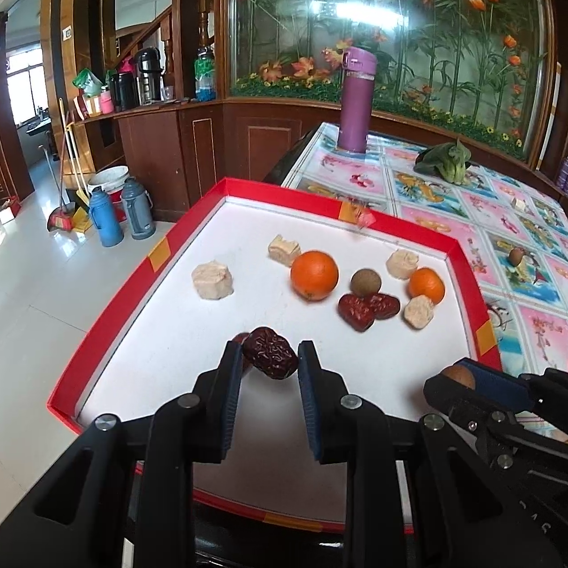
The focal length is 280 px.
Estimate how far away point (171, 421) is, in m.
0.068
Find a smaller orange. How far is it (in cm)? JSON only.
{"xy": [423, 281], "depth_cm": 19.1}
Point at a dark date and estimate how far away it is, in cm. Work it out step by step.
Pixel: (266, 350)
Edges: (250, 333), (291, 374)
Apparent span = sqrt((291 - 250)**2 + (374 - 333)**2) = 58 px
Actual span ~ 2.6 cm
Depth = focal length * actual span / apparent span = 280 * 2.6 / 58 = 12.6 cm
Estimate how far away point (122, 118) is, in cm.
118.5
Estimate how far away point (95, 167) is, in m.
1.551
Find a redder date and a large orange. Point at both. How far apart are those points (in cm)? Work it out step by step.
Redder date: pixel (354, 310), depth ~ 17.6 cm
Large orange: pixel (314, 271), depth ~ 17.9 cm
Gap in the image plane ~ 3.7 cm
Depth gap = 17.9 - 17.6 = 0.3 cm
Total distance = sqrt(gap in the image plane**2 + depth gap**2) = sqrt(3.7**2 + 0.3**2) = 3.7 cm
